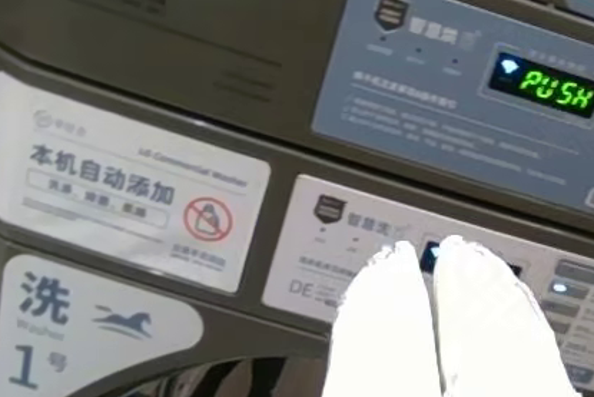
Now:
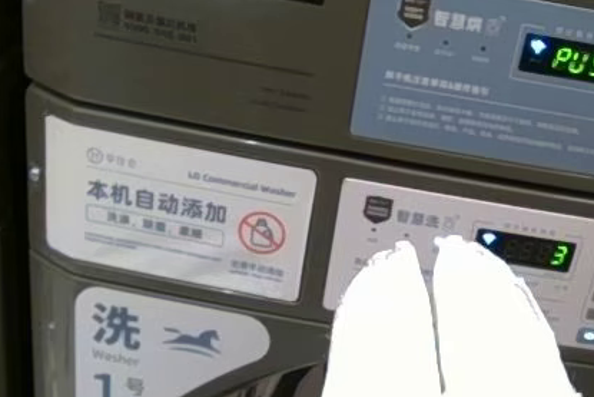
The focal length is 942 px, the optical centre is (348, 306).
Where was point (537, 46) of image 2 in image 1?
[508, 66]
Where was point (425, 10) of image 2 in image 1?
[402, 15]
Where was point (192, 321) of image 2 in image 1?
[125, 302]
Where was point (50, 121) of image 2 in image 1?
[0, 77]
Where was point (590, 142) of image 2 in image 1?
[549, 168]
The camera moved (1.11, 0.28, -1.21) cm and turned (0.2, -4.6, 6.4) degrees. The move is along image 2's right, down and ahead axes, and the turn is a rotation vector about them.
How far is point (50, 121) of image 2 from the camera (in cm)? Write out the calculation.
In image 1: (0, 77)
Lens distortion: small
With the camera's turn undone = (0, 77) rotated by (-0.2, 4.6, -6.4) degrees = (61, 121)
Shift in x = 61 - 50 = 11 px
Pixels from centre = 61 - 348 = -287 px
Depth = (focal length · move right - pixels from centre · move ahead) / shift = (942 · 1.11 - (-287) · (-1.21)) / 11 = (1045.62 - 347.27) / 11 = 698.35 / 11 = 63.5 cm
